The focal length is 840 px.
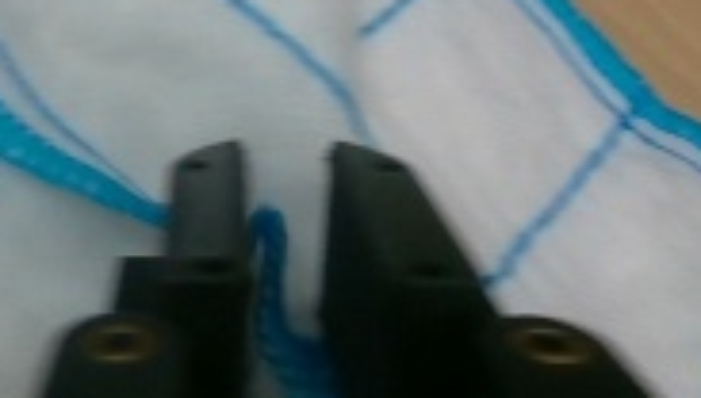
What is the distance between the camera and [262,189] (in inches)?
4.44

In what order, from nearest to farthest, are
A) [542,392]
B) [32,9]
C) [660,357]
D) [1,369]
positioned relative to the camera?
[542,392] < [1,369] < [32,9] < [660,357]

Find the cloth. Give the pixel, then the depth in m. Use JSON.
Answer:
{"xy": [158, 9], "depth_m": 0.117}

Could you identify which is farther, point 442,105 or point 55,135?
point 442,105

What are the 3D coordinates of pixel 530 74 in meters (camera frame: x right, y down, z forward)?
(0.033, -0.024, 0.165)

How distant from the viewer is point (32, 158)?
0.101 metres

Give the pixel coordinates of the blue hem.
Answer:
(273, 277)

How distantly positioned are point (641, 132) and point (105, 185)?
0.106 m

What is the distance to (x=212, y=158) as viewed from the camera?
0.095 meters

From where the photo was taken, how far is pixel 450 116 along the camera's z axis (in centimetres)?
15.4

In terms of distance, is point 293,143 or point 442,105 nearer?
point 293,143

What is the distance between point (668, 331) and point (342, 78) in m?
0.068

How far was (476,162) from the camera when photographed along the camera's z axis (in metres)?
0.151

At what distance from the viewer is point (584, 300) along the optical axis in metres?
0.146

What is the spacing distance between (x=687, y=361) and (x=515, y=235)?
0.109 ft

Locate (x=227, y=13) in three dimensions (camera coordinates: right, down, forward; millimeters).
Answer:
(-18, -27, 120)

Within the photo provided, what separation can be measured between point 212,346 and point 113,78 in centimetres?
5.3

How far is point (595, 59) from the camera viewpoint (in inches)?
6.83

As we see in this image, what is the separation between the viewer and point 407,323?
0.074m
